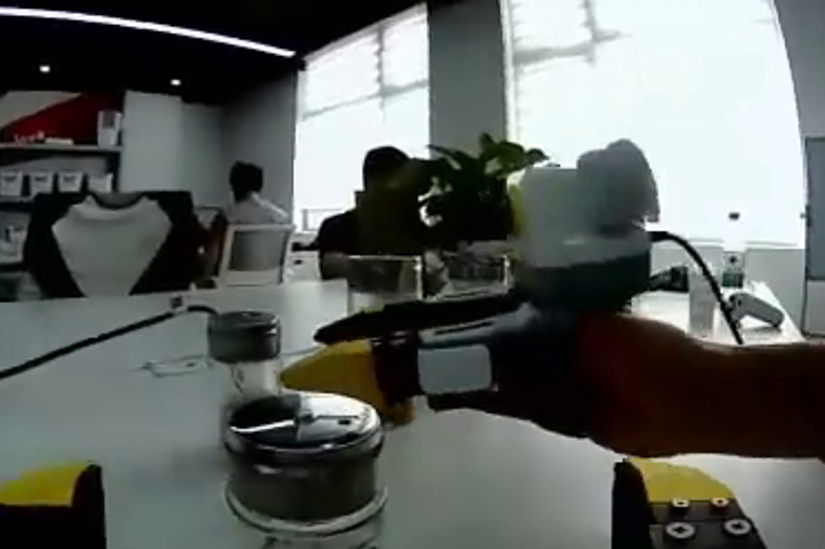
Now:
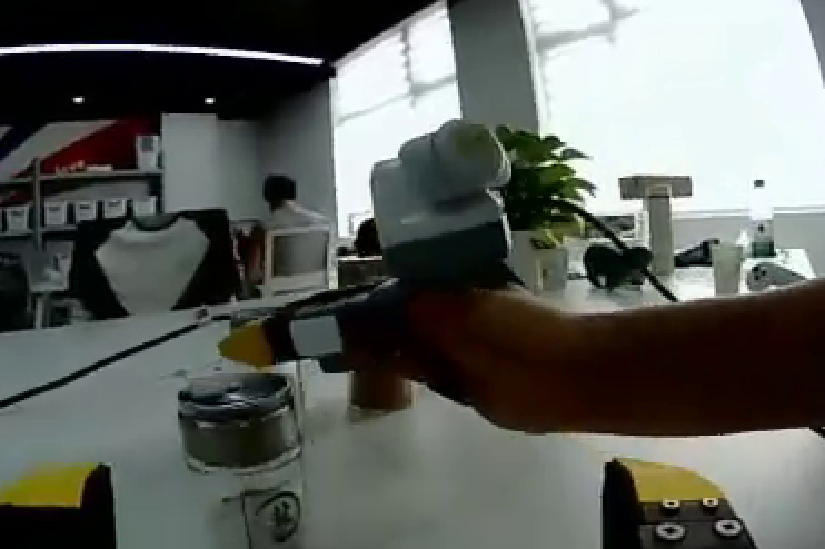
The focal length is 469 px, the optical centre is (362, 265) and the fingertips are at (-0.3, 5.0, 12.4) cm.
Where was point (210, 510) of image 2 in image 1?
out of view
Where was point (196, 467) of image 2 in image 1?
[244, 516]
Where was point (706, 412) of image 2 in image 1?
[804, 440]
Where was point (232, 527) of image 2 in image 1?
out of view
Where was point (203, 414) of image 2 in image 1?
[268, 457]
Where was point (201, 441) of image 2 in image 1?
[261, 488]
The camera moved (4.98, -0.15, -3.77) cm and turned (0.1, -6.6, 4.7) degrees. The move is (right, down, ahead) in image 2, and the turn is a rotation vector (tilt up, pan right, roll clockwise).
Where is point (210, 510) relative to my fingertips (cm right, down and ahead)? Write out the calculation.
Match in image 1: out of view, so can't triangulate
Depth ≈ 15.0 cm
Right of the camera ≈ -5.6 cm
Down from the camera ≈ 9.1 cm
From the fingertips = (right, down, depth) - fingertips = (-5.6, 9.1, 15.0) - (-0.3, 5.0, 12.4) = (-5.3, 4.1, 2.6) cm
Would closing now pinch that exact spot? no
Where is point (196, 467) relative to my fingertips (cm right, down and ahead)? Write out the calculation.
Match in image 1: (244, 516)
Lens distortion: too large to triangulate
Depth ≈ 14.8 cm
Right of the camera ≈ -5.9 cm
Down from the camera ≈ 7.2 cm
From the fingertips = (right, down, depth) - fingertips = (-5.9, 7.2, 14.8) - (-0.3, 5.0, 12.4) = (-5.6, 2.2, 2.4) cm
Would closing now pinch that exact spot? no
